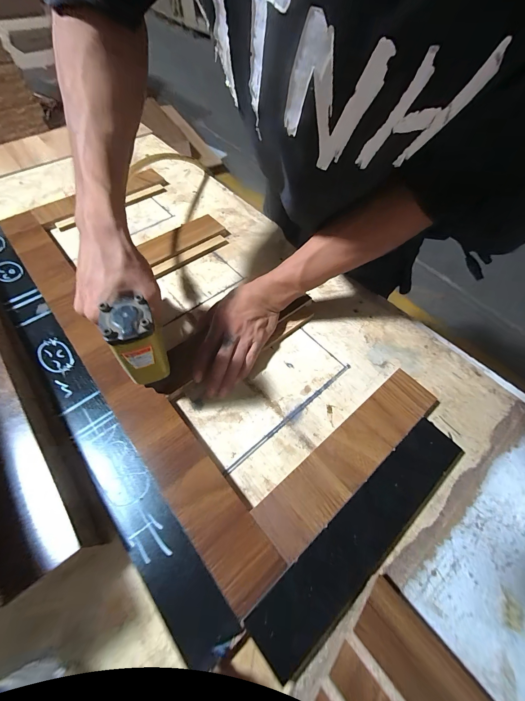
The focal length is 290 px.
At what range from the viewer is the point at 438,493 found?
1.090 ft

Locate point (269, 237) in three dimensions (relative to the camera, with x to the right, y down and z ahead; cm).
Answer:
(1.3, -22.9, 58.1)

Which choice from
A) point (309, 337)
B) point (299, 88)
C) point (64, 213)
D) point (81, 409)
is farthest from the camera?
point (64, 213)

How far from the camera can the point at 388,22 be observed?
132mm

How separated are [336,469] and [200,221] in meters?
0.513

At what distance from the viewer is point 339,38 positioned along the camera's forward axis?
146mm

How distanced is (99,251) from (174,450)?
8.89 inches

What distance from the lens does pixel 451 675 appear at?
239mm

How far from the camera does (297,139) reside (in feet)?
0.728

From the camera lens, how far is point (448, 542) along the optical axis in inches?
12.07

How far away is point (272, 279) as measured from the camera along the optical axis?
0.394 meters

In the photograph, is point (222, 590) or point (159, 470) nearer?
point (222, 590)

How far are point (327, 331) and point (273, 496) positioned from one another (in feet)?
0.826

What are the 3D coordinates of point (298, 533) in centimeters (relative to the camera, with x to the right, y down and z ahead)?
(3.7, 18.8, 29.4)

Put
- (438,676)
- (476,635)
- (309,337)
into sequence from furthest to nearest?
1. (309,337)
2. (476,635)
3. (438,676)

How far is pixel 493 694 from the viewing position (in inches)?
9.79

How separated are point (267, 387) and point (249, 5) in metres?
0.343

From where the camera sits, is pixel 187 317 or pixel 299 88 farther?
pixel 187 317

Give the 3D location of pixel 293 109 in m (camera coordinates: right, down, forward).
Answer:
(0.022, -0.169, 0.201)

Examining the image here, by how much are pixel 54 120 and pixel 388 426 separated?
125.1 centimetres

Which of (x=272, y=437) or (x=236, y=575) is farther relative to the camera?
(x=272, y=437)

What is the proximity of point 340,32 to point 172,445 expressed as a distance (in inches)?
14.31

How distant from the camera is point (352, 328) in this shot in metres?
0.457
